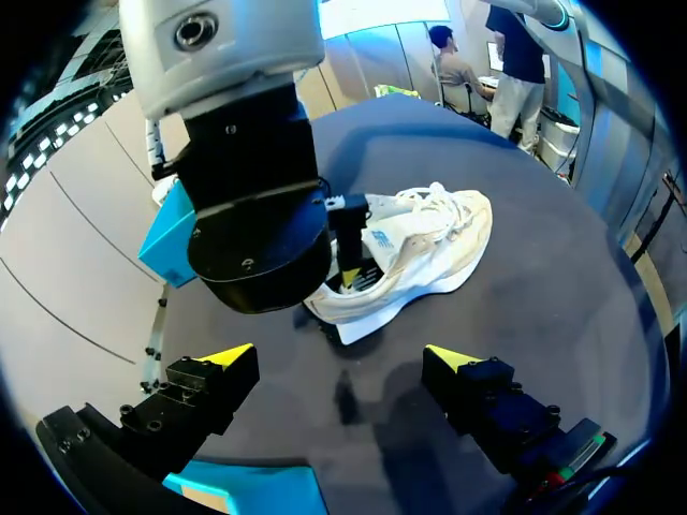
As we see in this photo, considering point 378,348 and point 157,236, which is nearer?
point 378,348

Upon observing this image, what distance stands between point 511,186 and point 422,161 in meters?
0.202

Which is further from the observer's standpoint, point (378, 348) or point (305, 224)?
point (378, 348)

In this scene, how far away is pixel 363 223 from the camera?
16.8 centimetres

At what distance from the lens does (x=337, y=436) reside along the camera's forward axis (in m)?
0.209

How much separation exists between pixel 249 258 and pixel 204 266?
0.071 feet

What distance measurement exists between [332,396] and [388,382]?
0.069m

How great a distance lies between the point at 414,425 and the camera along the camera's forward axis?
19.3cm

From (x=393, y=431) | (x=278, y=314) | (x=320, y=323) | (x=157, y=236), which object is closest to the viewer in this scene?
(x=393, y=431)

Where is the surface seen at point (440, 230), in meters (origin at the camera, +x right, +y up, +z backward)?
(0.101, 0.033, -0.215)

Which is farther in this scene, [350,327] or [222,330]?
[222,330]

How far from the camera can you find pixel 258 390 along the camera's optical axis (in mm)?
269

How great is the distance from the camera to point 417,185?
40.2 cm

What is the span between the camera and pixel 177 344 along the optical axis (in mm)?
361

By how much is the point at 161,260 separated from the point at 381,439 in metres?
0.525

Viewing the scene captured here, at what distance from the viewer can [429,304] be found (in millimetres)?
271

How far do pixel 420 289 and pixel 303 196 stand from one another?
193mm

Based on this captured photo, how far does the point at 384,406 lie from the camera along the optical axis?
0.217m

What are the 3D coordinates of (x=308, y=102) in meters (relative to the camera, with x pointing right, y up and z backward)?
(-0.322, 1.579, -1.815)

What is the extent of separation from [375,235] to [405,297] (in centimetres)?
8.1

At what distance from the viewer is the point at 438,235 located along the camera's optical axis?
213mm

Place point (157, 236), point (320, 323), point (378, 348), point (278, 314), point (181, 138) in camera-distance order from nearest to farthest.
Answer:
point (378, 348)
point (320, 323)
point (278, 314)
point (157, 236)
point (181, 138)

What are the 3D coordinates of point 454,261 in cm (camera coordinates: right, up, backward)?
(13.1, 0.2, -24.1)
